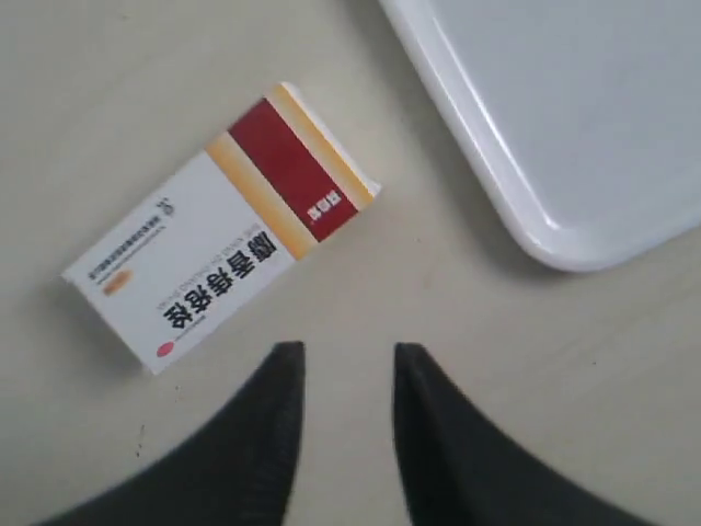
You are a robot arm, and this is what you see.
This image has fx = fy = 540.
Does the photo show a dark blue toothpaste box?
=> no
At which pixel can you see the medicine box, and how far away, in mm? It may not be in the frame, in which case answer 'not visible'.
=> x=220, y=225, 221 mm
